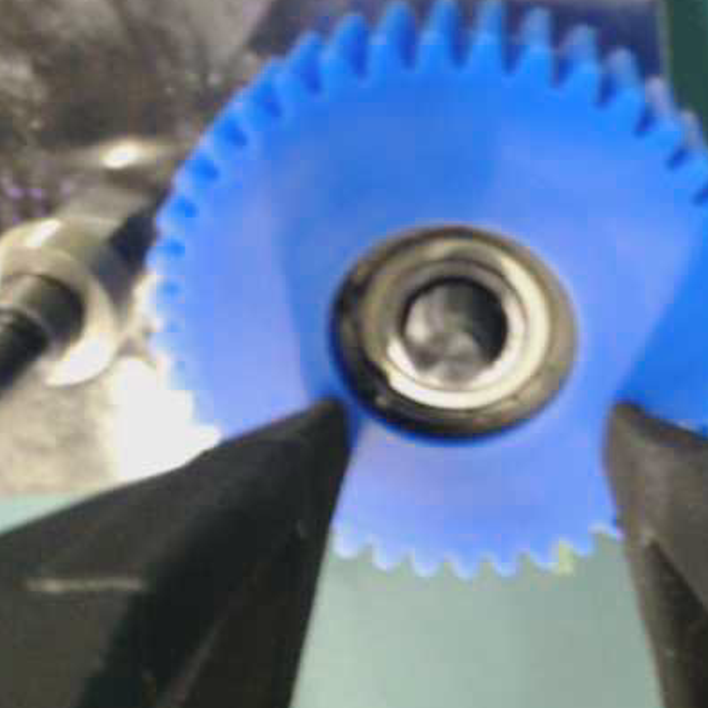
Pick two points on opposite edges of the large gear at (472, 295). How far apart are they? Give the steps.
True size ≈ 6.8 cm
Edge pixels: (268, 69), (601, 439)
Size in pixels = √((601 − 268)² + (439 − 69)²) = 498 px
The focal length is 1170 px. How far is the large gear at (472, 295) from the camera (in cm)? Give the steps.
Distance from the camera = focal length × true size ÷ size in pixels = 1170 × 6.8 ÷ 498 = 16.0 cm
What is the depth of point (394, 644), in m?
0.287
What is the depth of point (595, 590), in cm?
27.6
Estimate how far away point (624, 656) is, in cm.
28.6
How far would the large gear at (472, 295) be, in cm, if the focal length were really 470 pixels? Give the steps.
Distance from the camera = focal length × true size ÷ size in pixels = 470 × 6.8 ÷ 498 = 6.4 cm
